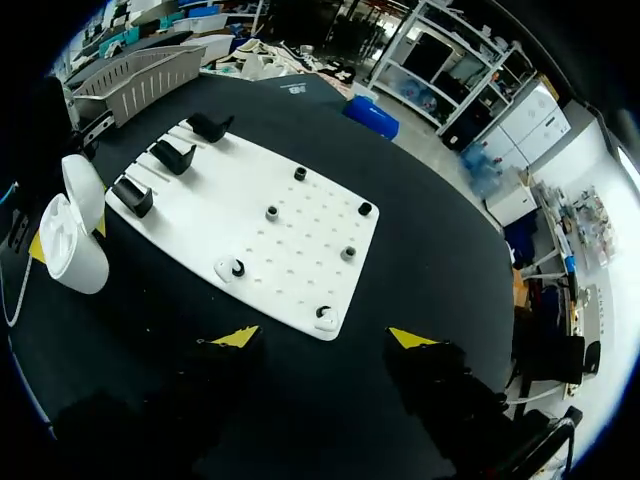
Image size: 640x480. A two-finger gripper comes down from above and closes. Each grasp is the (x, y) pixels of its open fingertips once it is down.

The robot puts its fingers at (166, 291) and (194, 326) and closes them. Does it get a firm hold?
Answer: No

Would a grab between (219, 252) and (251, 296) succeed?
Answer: Yes

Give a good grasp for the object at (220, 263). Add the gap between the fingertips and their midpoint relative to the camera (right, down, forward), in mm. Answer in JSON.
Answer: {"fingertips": [[218, 258], [249, 289]], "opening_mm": 36, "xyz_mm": [-72, 18, 155]}

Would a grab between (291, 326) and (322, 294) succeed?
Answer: No

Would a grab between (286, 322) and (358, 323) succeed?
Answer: Yes

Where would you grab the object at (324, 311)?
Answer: [[302, 316], [345, 320]]

